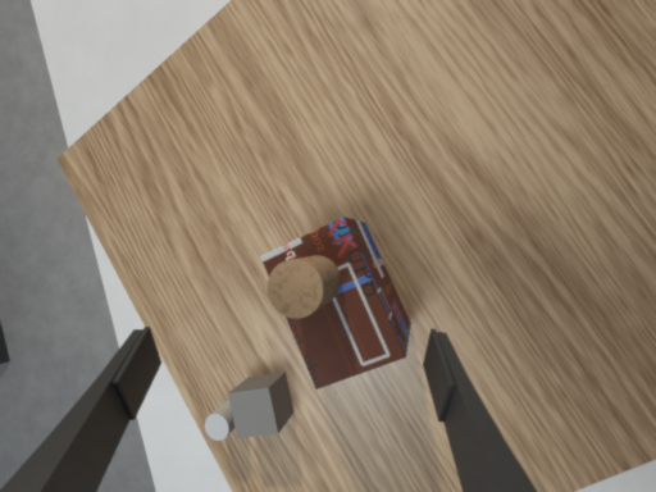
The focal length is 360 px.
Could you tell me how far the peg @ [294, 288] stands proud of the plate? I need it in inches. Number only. 1.2
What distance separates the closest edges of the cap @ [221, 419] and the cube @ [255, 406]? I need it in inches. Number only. 0.3
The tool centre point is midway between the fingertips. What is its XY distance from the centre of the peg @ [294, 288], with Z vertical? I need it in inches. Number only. 0.7
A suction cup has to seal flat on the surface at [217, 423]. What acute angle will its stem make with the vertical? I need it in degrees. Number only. 1
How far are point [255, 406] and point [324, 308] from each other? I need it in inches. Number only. 3.9
